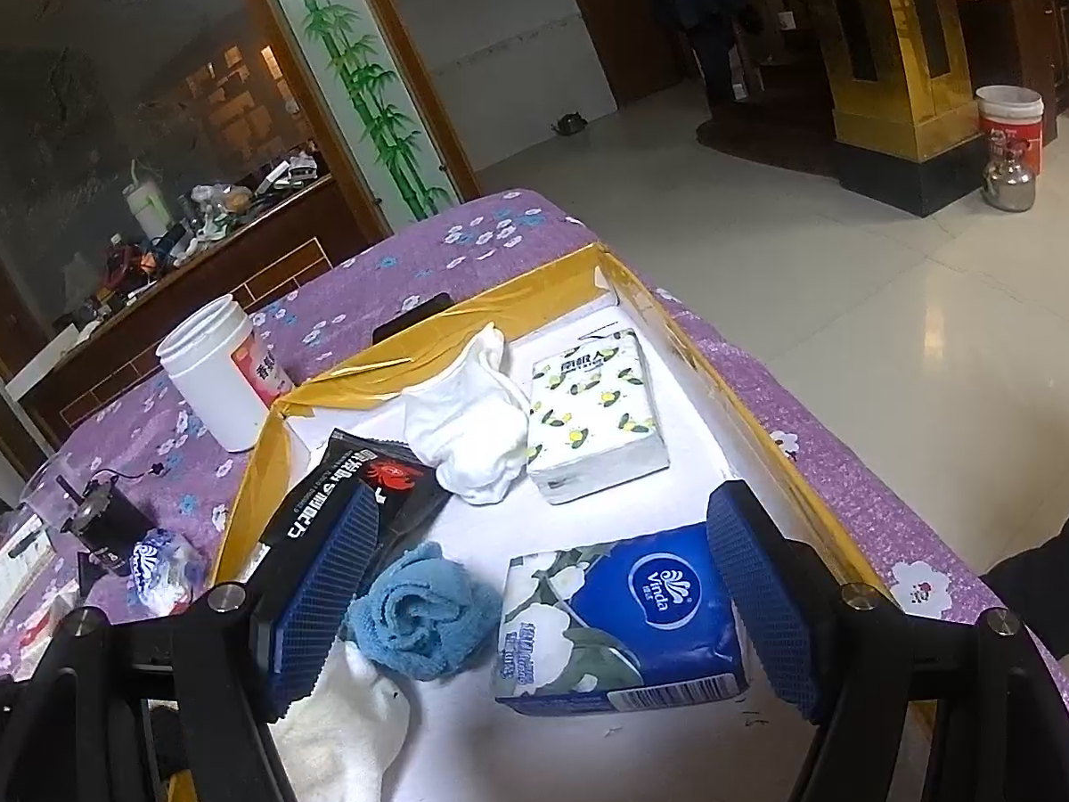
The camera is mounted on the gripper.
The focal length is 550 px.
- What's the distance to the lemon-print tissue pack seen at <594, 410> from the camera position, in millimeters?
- 223 mm
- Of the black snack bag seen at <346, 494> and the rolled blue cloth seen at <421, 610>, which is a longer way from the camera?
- the rolled blue cloth
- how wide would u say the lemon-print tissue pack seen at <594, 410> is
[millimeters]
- 54 mm
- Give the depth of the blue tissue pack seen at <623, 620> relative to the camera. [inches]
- 5.6 in
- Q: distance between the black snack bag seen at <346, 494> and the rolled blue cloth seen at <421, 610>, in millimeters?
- 82 mm
